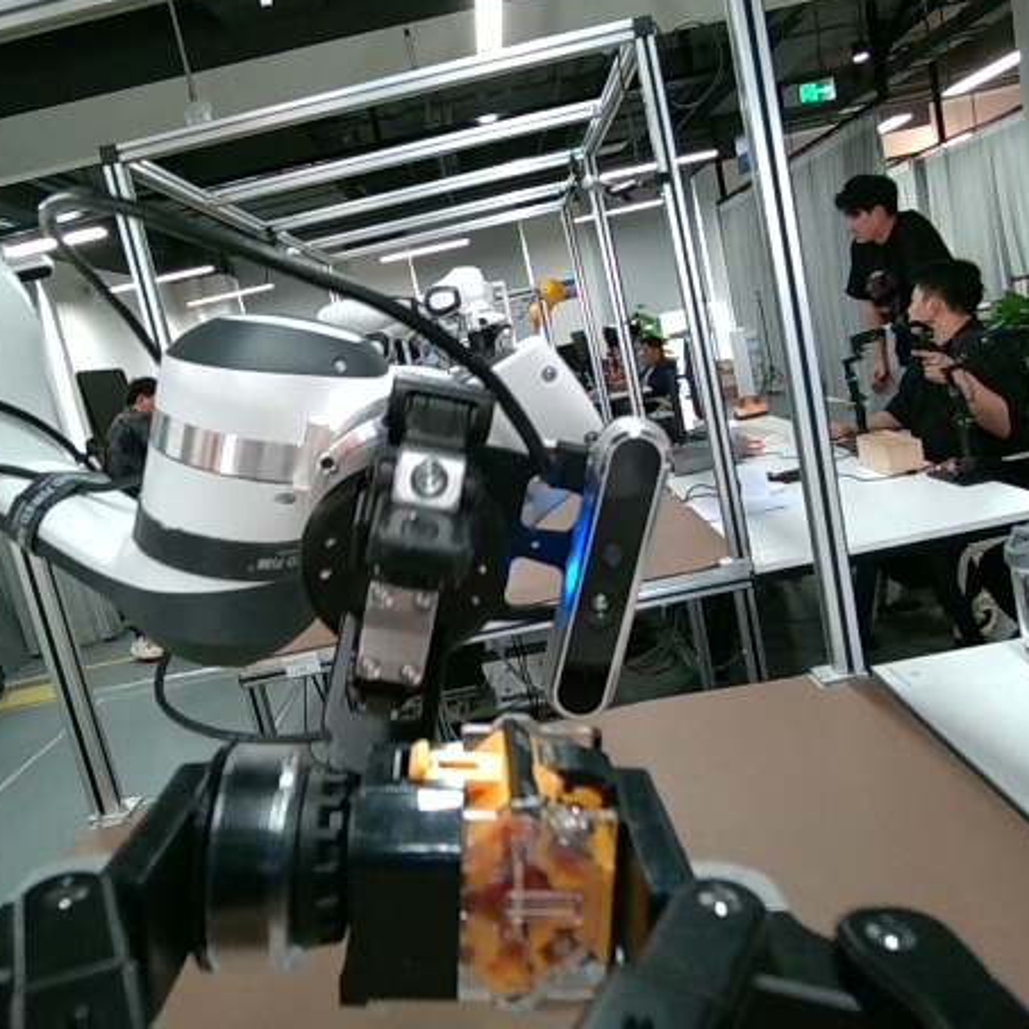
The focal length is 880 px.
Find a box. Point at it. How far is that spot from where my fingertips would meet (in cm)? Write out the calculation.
Where the fingertips would meet: pixel (422, 807), depth ≈ 16.4 cm
Box: pixel (887, 450), depth ≈ 257.2 cm
Ahead = object depth − fingertip depth = 257.2 − 16.4 = 240.8 cm
Right of the fingertips ≈ 120.6 cm
Down from the fingertips ≈ -16.7 cm
Straight-line distance = √(ahead² + right² + down²) = √(240.8² + 120.6² + (-16.7)²) = 269.8 cm
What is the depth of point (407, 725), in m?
0.298
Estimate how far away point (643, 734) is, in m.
1.252
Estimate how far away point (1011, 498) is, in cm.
210.0
